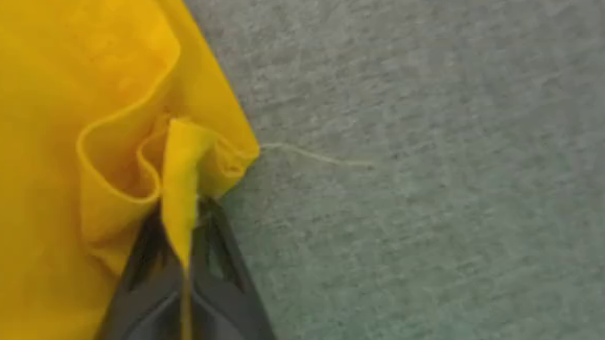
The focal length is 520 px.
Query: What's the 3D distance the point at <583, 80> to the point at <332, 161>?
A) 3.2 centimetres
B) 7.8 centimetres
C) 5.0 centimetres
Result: C
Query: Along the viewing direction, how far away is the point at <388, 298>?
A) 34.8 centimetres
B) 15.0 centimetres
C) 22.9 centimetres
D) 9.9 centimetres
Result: D
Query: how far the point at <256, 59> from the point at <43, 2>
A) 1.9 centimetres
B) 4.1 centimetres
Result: B
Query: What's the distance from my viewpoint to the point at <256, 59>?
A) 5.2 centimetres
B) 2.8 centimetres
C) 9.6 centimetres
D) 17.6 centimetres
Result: C
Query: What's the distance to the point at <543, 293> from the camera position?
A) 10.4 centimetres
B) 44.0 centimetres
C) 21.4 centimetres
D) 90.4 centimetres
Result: A
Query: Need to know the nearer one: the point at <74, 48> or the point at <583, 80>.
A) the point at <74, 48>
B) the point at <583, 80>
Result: A
